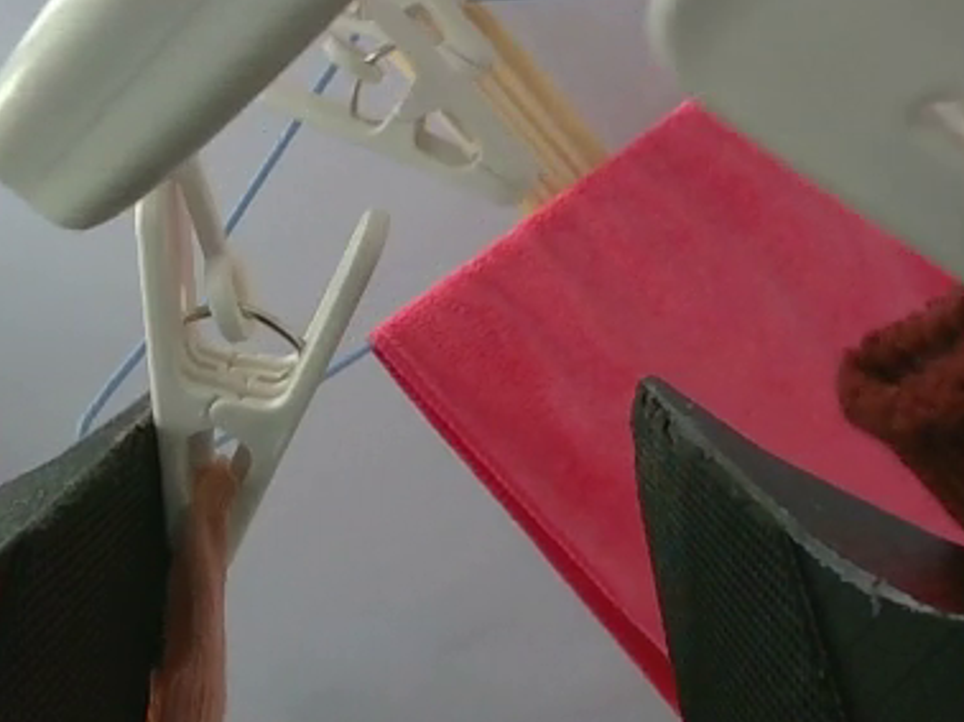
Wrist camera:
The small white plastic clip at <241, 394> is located 3 cm from the end effector's fingertips.
